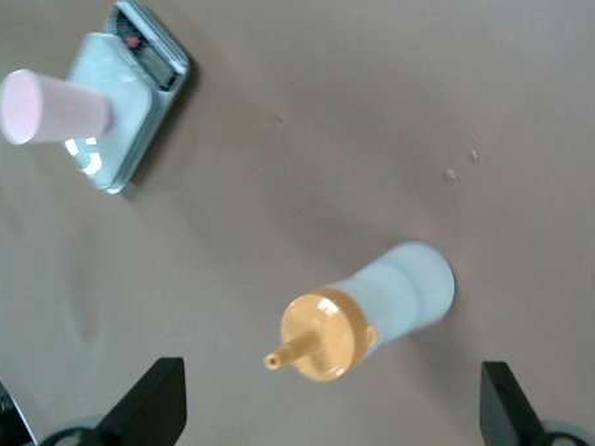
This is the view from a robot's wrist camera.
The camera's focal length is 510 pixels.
1. From the camera's point of view, does the pink cup need to move closer or farther to get to the bottle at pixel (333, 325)?
closer
2. Compared to the bottle, is the pink cup more to the left or to the right in this photo?
left
3. Is the bottle wider than a width of 27 mm? Answer yes or no.
yes
4. Up or down in the image: which way must the pink cup move to reach the bottle?
down
